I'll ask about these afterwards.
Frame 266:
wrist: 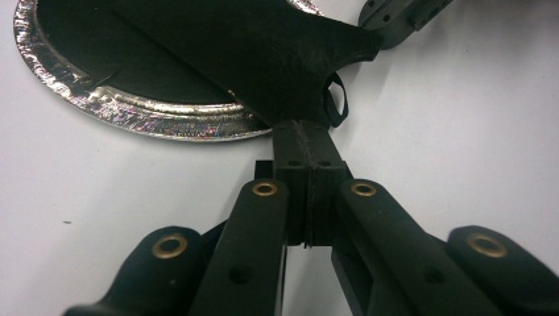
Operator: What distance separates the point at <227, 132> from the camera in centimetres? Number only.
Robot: 10.9
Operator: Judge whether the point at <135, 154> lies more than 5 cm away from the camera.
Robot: yep
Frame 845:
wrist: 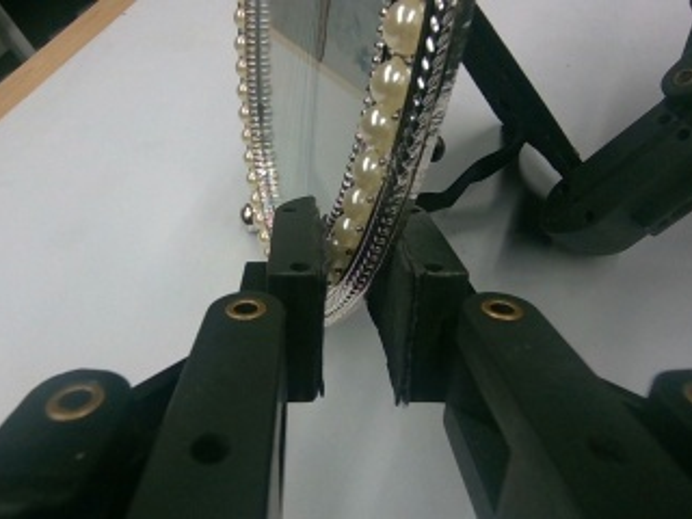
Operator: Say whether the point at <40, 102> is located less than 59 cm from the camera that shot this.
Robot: yep
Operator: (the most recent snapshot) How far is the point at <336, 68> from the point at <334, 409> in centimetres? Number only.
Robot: 9.7
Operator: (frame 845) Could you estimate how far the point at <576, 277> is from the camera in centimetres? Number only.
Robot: 15.7
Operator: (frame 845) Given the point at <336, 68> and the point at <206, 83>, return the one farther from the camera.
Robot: point at <206, 83>
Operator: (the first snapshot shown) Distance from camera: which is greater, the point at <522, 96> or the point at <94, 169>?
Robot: point at <522, 96>
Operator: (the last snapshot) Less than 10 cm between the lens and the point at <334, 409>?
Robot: nope
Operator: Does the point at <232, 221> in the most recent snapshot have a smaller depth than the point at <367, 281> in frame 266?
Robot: nope
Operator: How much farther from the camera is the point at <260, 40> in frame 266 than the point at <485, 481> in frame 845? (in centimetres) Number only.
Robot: 5.4
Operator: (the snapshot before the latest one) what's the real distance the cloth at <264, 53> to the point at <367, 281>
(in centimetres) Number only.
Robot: 9.9
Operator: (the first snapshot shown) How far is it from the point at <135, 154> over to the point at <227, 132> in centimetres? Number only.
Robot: 4.1
